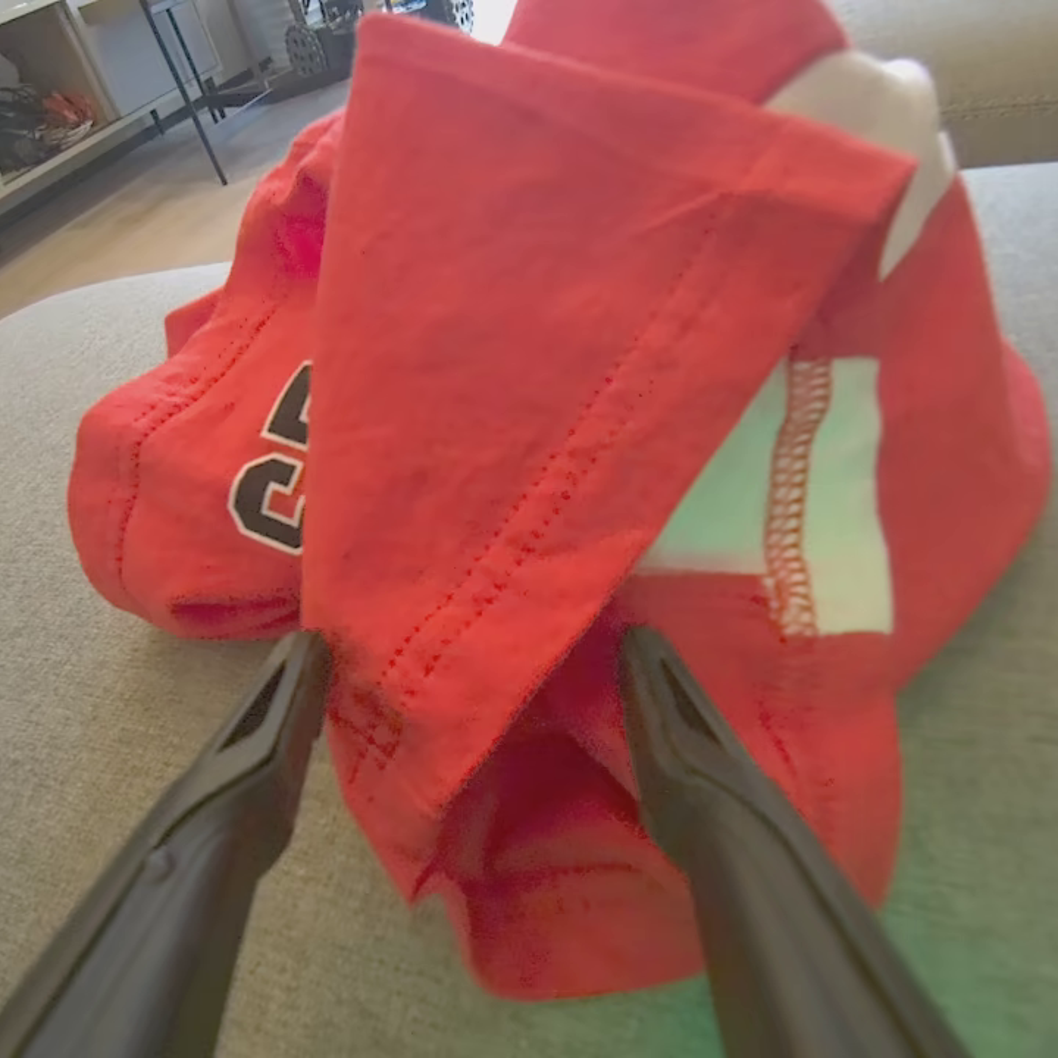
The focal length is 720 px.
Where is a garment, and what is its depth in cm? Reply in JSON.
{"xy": [592, 362], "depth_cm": 9.9}
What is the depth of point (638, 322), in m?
0.10
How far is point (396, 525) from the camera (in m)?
0.10
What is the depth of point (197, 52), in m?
2.56
